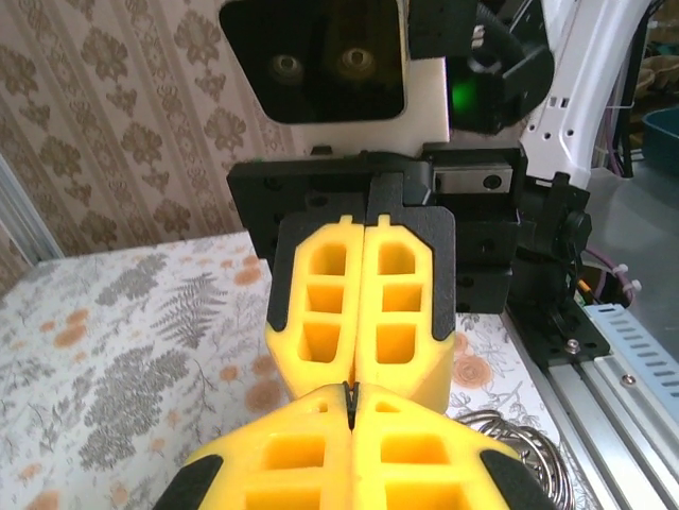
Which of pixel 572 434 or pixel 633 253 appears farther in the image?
pixel 633 253

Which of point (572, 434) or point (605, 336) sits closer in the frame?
point (572, 434)

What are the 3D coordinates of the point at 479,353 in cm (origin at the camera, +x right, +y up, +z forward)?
(13.7, -9.8, 41.5)

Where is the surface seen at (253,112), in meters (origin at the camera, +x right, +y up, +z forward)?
(-0.142, 0.226, 0.650)

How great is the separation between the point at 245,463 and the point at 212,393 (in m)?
0.39

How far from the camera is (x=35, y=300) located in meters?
0.62

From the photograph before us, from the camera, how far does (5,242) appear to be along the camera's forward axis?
706 millimetres

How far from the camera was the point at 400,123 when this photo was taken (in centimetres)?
13.6

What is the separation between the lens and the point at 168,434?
388mm

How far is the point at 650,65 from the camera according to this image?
108.6 centimetres

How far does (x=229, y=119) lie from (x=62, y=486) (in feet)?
1.69

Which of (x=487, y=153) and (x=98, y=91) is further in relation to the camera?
(x=98, y=91)

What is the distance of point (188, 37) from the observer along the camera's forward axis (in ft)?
1.94

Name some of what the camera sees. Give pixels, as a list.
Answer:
- keyring [522, 451]

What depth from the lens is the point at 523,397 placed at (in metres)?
0.37

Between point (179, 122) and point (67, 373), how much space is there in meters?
0.40

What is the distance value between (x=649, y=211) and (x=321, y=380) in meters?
0.65

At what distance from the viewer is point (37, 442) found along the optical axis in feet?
1.32
